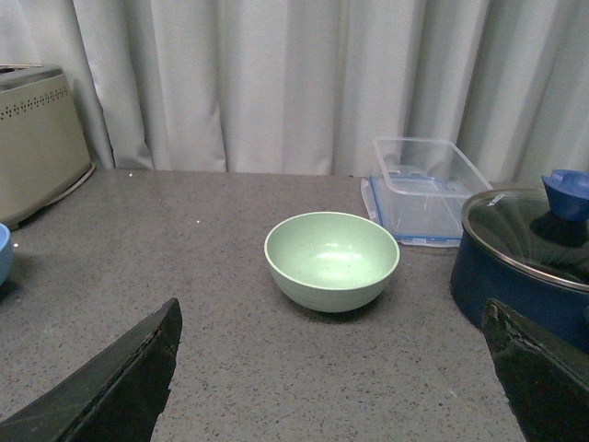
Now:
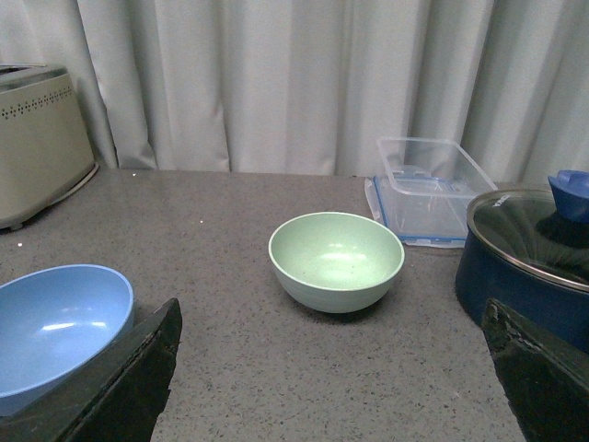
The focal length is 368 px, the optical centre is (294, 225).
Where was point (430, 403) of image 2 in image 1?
[425, 402]
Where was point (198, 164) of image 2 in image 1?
[195, 164]
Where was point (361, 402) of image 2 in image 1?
[356, 401]
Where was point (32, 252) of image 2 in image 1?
[28, 253]
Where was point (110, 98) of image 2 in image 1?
[107, 99]
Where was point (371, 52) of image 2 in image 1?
[367, 52]
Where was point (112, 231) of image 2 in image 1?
[109, 231]
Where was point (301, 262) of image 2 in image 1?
[297, 262]
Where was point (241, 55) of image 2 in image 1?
[237, 55]
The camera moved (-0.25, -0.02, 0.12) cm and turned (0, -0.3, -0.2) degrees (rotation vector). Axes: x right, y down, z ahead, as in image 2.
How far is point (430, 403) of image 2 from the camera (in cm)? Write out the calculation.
In image 1: (425, 402)
Lens distortion: small
Without the rotation = (425, 402) rotated by (0, 0.3, 0.2) degrees = (427, 403)
Disparity in x = 427 − 430 = -3 px, too small to triangulate
Estimated depth ≈ 28.2 cm
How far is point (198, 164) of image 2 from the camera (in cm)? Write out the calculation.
In image 1: (195, 164)
Lens distortion: small
Without the rotation = (195, 164) rotated by (0, 0.3, 0.2) degrees = (197, 164)
Disparity in x = 197 − 198 = -1 px, too small to triangulate
Estimated depth ≈ 68.1 cm
